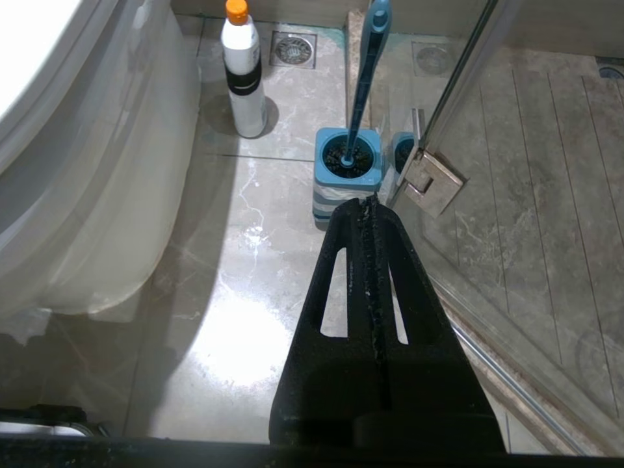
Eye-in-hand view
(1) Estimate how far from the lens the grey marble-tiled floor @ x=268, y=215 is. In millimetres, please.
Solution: 774
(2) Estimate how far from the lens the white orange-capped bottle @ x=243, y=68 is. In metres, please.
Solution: 0.673
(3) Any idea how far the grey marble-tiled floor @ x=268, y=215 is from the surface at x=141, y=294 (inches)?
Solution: 10.1
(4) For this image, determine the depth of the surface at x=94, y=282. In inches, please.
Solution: 23.6
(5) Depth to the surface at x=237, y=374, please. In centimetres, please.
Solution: 67.4
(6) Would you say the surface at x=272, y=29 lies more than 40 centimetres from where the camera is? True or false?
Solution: true
